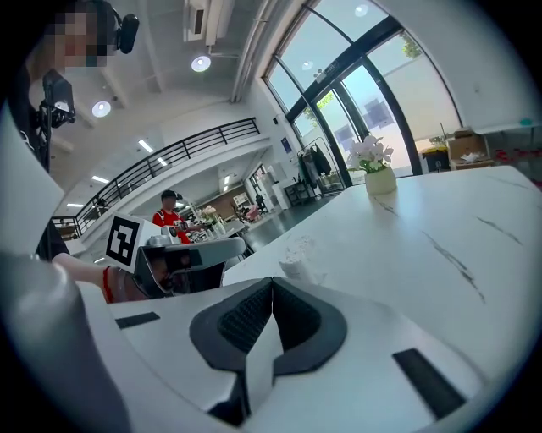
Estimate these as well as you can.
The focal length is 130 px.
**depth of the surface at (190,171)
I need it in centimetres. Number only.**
322.7

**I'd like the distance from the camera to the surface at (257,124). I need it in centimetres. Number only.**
425.1

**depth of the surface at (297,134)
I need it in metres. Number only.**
3.375

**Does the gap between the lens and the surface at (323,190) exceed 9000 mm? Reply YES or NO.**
NO

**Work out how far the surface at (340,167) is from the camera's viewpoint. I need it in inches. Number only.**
108.5

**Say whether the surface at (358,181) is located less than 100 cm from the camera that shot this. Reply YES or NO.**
NO

